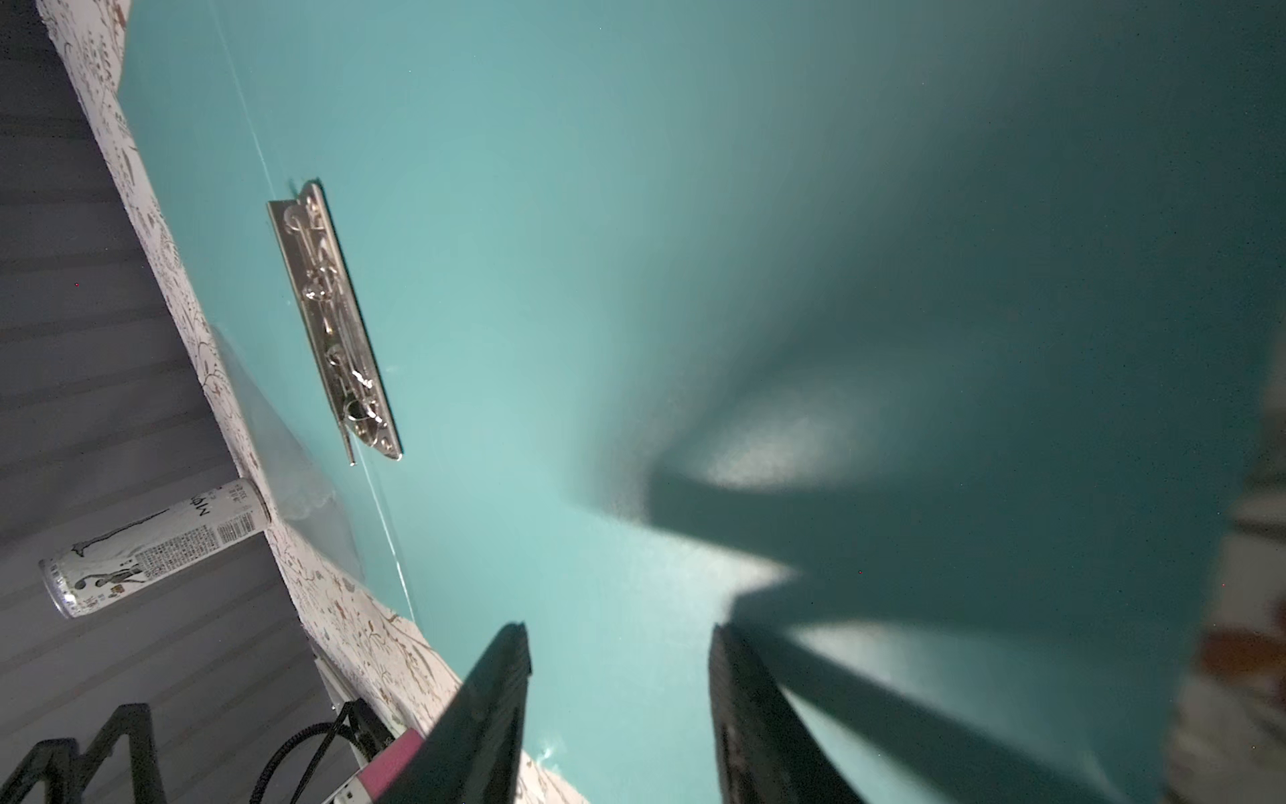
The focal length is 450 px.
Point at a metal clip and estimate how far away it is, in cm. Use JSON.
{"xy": [301, 216], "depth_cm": 16.0}
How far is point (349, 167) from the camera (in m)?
0.130
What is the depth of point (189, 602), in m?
0.535
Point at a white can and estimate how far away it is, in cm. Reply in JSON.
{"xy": [109, 565], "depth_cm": 38.4}
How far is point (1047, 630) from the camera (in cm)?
6.0
